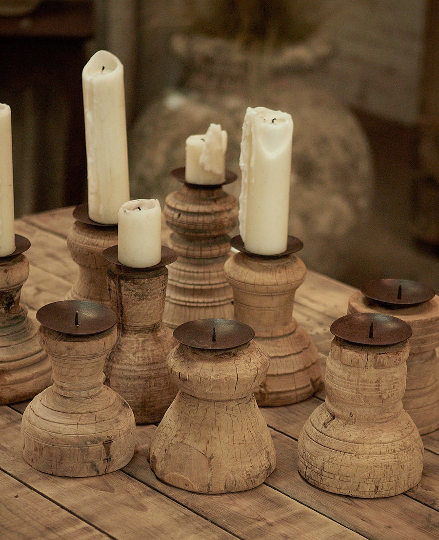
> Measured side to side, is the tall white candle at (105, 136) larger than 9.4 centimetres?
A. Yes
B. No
B.
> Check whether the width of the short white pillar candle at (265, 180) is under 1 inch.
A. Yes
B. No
B.
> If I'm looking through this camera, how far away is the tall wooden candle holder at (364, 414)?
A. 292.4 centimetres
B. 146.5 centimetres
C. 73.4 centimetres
B.
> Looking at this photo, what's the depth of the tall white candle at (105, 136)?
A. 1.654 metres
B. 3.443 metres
A.
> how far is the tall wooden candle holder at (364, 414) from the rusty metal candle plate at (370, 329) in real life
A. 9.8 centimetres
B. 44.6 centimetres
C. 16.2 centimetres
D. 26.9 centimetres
A.
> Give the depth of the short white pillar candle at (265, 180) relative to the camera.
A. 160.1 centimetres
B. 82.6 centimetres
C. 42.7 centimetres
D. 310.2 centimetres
A.
